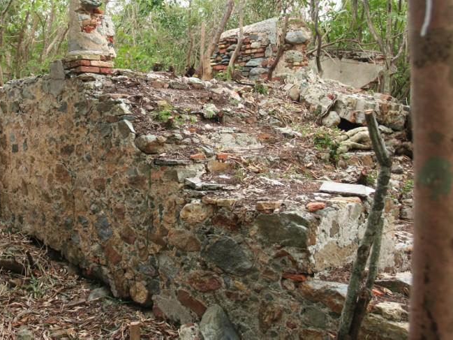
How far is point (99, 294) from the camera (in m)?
4.44
